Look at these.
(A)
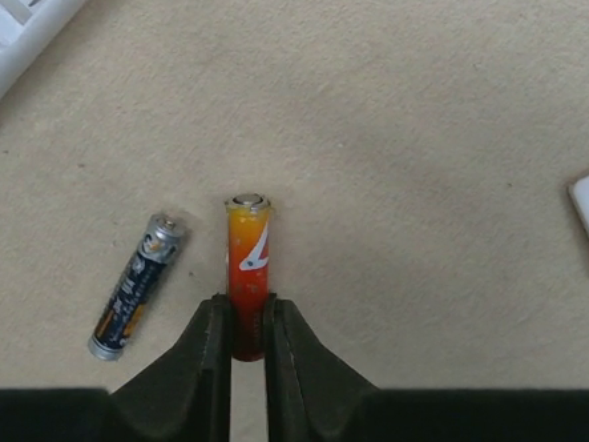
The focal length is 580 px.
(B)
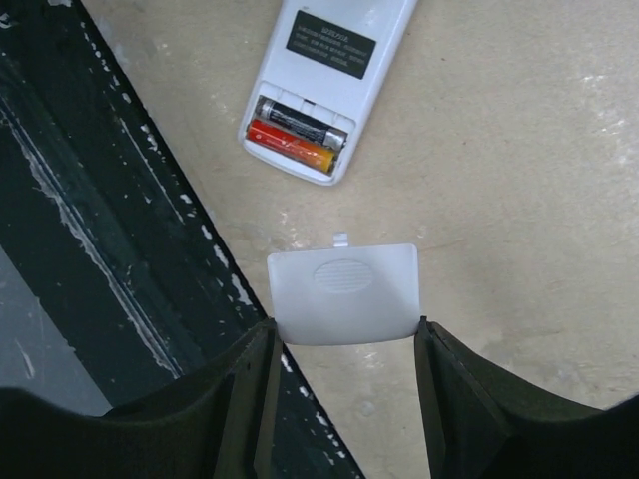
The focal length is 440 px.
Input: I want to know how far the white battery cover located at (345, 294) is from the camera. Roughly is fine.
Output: 139 mm
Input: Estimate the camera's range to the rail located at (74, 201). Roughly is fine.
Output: 244 mm
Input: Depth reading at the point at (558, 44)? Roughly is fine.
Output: 188 mm
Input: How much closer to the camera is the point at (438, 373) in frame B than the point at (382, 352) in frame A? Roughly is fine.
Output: 64 mm
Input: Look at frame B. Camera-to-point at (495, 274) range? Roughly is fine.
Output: 218 mm
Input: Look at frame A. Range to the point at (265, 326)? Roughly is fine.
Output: 116 mm
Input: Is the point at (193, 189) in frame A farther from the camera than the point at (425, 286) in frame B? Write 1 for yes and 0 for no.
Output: 0
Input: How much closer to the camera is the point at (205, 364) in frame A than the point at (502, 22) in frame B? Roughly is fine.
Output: 96 mm
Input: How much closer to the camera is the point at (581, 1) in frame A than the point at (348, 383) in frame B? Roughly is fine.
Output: 113 mm
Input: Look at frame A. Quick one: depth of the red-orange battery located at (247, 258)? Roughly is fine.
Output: 138 mm
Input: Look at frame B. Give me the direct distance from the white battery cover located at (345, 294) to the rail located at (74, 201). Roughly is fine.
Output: 179 mm
